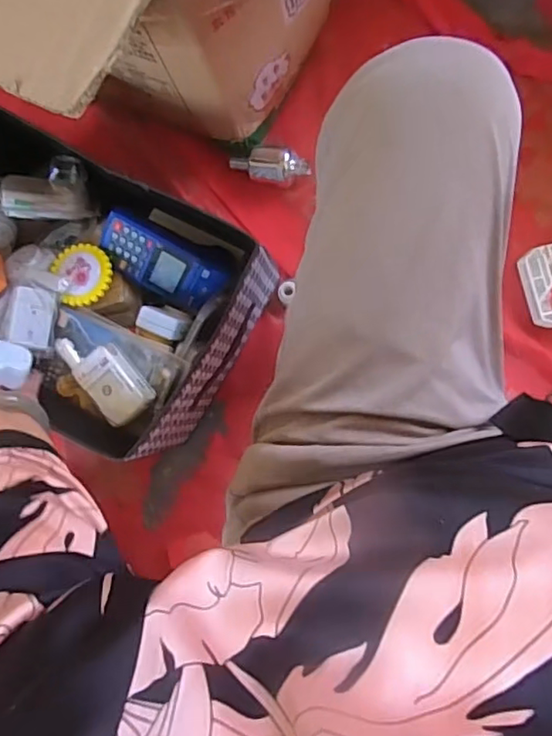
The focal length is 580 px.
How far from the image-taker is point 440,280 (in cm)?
35.3

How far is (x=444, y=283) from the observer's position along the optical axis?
355mm

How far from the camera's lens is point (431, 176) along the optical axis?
33.3 cm

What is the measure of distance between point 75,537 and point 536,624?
0.280m

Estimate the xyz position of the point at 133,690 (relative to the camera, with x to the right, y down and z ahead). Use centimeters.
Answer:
(-4.4, 10.0, 18.5)

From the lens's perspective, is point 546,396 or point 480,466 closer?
point 480,466

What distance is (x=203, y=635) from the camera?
200 mm

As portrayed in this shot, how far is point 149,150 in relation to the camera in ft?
2.745

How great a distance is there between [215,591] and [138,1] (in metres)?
0.472

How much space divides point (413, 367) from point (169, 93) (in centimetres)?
52.3

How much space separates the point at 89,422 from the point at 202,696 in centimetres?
59.5

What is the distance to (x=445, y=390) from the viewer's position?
375 millimetres

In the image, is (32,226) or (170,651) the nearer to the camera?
(170,651)

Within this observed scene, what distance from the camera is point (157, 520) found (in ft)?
2.742

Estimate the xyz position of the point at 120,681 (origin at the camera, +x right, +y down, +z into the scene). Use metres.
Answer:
(-0.049, 0.099, 0.187)

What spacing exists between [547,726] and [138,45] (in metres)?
0.672

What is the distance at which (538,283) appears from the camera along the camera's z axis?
0.756 meters

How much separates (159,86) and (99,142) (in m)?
0.171

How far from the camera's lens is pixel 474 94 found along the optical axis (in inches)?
12.86

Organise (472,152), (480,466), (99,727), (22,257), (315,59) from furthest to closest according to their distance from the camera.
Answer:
(315,59) > (22,257) > (472,152) > (480,466) > (99,727)

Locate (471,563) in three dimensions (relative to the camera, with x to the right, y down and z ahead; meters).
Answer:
(0.070, 0.069, 0.209)

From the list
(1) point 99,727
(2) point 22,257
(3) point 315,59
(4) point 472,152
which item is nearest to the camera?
(1) point 99,727

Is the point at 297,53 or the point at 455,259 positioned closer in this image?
the point at 455,259
